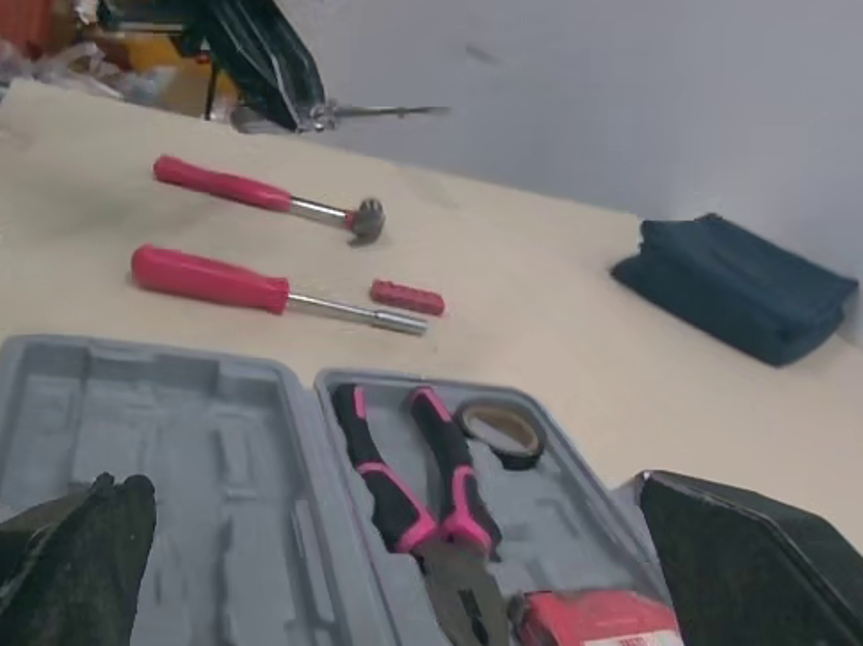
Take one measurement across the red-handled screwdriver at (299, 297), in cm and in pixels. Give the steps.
Real size ≈ 17.3 cm
Opposite edges: (133, 264), (426, 323)
Apparent size = √((426 − 133)² + (323 − 264)²) = 299 px
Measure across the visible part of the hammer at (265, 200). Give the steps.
Real size ≈ 17.4 cm
Opposite edges: (156, 178), (383, 225)
Apparent size = √((383 − 156)² + (225 − 178)²) = 232 px
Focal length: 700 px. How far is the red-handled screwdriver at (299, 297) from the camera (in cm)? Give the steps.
Depth = focal length × real size ÷ apparent size = 700 × 17.3 ÷ 299 = 40.5 cm
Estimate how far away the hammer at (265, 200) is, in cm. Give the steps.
Depth = focal length × real size ÷ apparent size = 700 × 17.4 ÷ 232 = 52.5 cm
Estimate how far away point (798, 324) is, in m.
0.573
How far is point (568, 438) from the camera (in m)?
0.337
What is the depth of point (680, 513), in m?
0.090
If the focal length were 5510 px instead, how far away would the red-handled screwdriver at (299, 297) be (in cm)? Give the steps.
Depth = focal length × real size ÷ apparent size = 5510 × 17.3 ÷ 299 = 318.8 cm
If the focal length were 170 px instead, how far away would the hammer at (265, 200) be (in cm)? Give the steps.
Depth = focal length × real size ÷ apparent size = 170 × 17.4 ÷ 232 = 12.7 cm
